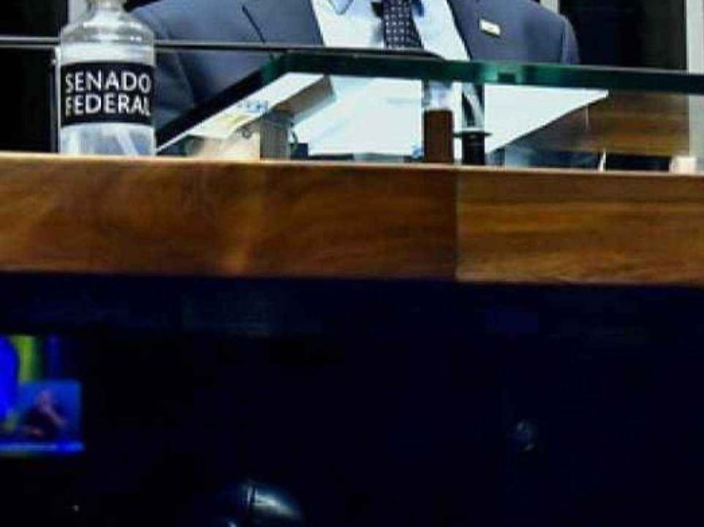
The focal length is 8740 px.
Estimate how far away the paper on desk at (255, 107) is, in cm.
511.2
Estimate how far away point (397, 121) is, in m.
5.074
